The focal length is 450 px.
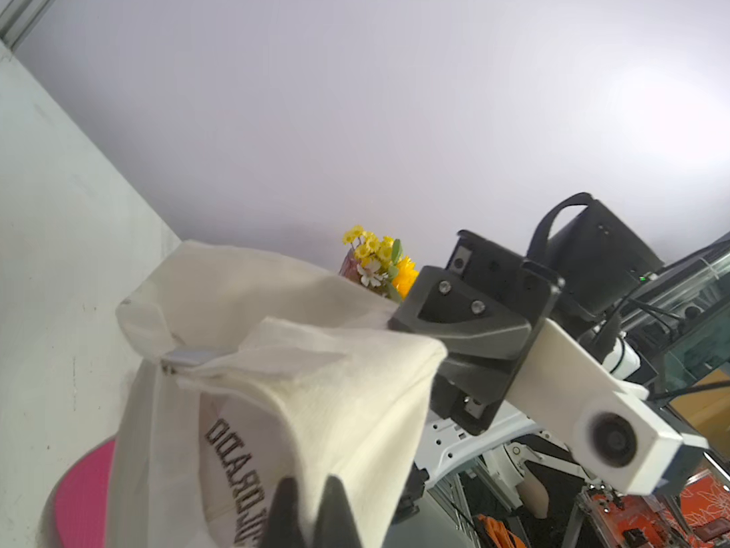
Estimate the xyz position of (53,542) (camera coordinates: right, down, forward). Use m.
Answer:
(-0.224, 0.180, 0.307)

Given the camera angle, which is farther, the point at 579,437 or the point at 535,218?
the point at 535,218

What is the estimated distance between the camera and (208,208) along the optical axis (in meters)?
0.752

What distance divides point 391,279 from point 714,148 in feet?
1.893

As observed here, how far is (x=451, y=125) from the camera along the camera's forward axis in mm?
737

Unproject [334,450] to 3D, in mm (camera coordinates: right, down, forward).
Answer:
(-7, 34, 94)

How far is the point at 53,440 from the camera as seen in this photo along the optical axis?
0.346 m

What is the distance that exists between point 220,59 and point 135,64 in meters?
0.138

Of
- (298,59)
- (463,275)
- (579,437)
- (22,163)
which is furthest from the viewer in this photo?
(298,59)

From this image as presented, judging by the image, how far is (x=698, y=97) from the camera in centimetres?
75.1

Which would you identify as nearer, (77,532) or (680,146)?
(77,532)

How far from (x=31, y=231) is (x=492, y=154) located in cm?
66.2

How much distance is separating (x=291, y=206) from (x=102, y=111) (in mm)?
343

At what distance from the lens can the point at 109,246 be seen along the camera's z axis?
0.540 metres

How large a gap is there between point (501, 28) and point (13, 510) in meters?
0.779

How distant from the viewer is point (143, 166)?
0.717 meters

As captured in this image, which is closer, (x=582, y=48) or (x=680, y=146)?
(x=582, y=48)

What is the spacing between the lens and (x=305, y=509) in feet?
0.265

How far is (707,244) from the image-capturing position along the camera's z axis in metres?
0.857

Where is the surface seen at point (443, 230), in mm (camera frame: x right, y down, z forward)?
(130, -74, 803)

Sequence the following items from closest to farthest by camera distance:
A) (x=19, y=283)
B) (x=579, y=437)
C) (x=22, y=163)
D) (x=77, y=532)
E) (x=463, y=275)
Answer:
(x=579, y=437) < (x=463, y=275) < (x=77, y=532) < (x=19, y=283) < (x=22, y=163)

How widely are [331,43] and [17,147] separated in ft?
1.485

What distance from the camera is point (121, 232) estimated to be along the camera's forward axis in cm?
58.0
